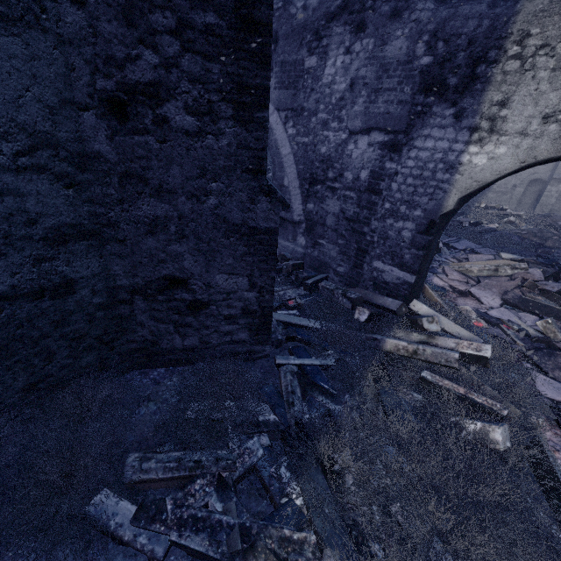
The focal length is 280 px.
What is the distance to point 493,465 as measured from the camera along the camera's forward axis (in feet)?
8.55

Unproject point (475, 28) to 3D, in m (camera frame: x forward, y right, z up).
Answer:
(3.13, 2.17, 2.81)

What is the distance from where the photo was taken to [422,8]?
11.2 feet

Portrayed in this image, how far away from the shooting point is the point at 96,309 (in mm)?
2875

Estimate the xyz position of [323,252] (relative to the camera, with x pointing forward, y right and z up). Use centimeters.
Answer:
(550, 83, 54)

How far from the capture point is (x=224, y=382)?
3.17 meters

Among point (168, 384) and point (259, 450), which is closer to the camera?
point (259, 450)

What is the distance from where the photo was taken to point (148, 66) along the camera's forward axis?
214cm

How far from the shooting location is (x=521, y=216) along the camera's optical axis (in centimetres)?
1305

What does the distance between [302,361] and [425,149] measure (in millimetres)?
3283

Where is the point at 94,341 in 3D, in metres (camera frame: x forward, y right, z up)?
(2.98, -1.98, -0.65)

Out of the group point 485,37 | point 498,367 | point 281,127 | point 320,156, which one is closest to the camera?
point 485,37

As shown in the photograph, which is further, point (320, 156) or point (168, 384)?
point (320, 156)

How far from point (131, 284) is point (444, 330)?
4.42 m

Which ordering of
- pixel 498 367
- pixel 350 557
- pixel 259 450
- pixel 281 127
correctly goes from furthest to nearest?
pixel 281 127 → pixel 498 367 → pixel 259 450 → pixel 350 557

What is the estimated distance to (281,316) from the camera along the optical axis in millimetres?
4512

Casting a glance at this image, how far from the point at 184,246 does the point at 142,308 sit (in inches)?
35.4

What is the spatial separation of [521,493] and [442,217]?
3159 mm

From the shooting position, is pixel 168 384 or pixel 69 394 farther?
pixel 168 384

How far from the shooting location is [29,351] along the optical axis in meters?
2.55

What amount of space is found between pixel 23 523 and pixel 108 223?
233cm

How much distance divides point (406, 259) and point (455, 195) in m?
1.08

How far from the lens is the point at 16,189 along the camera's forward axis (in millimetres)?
2076
